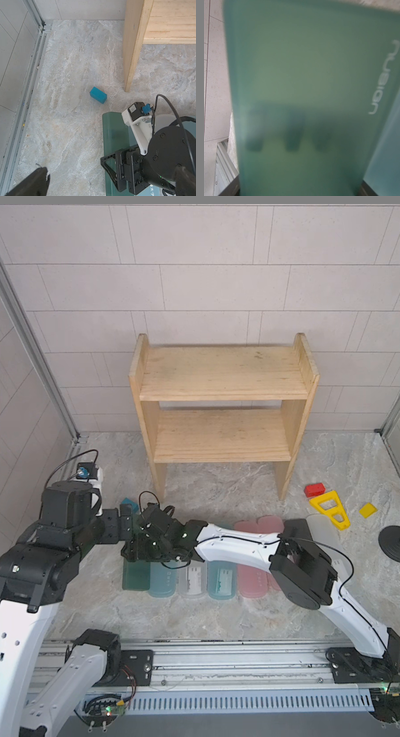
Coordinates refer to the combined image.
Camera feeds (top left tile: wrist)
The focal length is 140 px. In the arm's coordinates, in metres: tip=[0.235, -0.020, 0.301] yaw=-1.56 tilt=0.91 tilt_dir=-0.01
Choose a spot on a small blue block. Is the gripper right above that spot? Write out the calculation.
Small blue block: pixel (98, 95)
Spot straight below the gripper: (109, 167)
Error right in the image: about -0.035 m
Error up in the image: about 0.185 m
Image right, in the arm's axes = (cos(yaw), sin(yaw)) = (cos(-1.56), sin(-1.56)) = (0.011, -1.000)
Image up, in the arm's axes = (-sin(yaw), cos(yaw)) = (1.000, 0.011)
Move = error right * image right + error up * image up = -0.035 * (0.011, -1.000) + 0.185 * (1.000, 0.011) = (0.185, 0.037) m
Goal = tip + move = (0.235, -0.020) + (0.185, 0.037) = (0.420, 0.017) m
Distance to move = sqrt(0.185^2 + 0.037^2) = 0.189 m
Lined up (within 0.02 m)? 0.189 >= 0.02, so no
